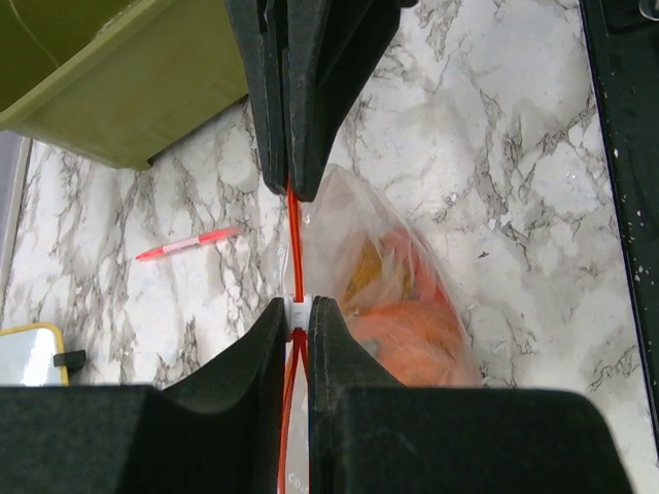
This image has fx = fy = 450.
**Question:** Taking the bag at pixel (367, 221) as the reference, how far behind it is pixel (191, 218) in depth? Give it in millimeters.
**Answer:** 179

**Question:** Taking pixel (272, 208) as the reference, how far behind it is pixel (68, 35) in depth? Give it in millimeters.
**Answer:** 125

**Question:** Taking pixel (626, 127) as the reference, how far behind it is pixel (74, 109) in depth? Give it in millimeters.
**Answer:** 65

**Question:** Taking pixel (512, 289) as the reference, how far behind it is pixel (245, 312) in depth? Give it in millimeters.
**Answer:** 92

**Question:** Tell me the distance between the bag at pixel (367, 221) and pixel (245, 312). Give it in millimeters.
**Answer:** 180

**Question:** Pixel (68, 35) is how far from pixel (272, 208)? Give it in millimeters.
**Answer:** 385

